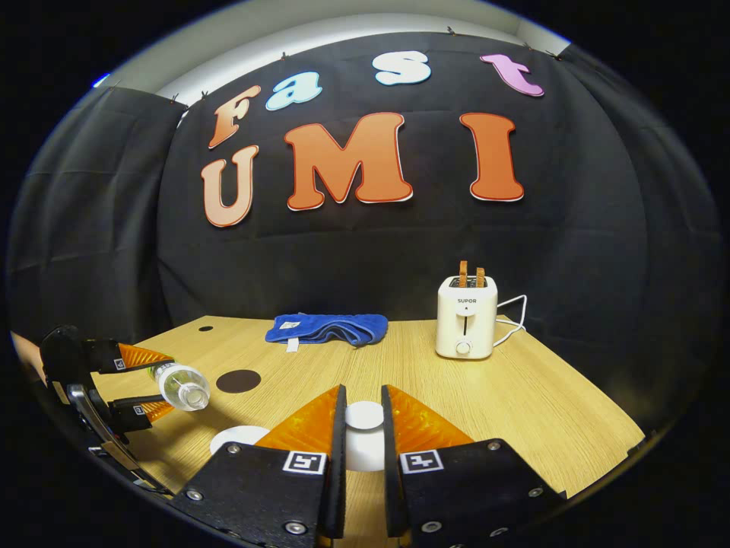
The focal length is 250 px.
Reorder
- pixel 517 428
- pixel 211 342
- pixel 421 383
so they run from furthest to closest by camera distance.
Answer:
pixel 211 342 > pixel 421 383 > pixel 517 428

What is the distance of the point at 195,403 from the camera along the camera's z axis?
17.2cm

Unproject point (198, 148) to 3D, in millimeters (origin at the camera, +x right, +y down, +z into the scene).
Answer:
(-740, -645, 755)

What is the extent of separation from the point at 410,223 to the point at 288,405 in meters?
0.547

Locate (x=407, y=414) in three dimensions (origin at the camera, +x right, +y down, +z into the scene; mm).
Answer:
(24, 85, 109)

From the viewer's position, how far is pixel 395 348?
21.31 inches

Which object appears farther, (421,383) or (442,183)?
(442,183)

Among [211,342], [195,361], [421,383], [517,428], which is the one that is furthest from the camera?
[211,342]

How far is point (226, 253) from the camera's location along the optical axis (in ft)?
2.597

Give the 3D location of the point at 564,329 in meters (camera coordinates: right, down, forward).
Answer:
(0.564, 0.172, 0.495)

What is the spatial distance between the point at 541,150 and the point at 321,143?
0.636 meters

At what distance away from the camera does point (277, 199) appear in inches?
27.69

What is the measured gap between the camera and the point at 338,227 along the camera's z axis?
680 mm

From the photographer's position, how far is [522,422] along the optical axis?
21.7 centimetres

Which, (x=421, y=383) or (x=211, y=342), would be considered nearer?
(x=421, y=383)

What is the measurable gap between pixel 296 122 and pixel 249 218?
405mm

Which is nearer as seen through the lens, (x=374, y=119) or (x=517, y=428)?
(x=517, y=428)

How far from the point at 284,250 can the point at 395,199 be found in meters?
0.382

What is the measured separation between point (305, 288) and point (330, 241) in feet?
0.633

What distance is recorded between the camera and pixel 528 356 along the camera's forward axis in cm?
38.7

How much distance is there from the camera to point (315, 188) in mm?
672

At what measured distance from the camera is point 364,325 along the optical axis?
2.003ft

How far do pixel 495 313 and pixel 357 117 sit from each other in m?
0.693
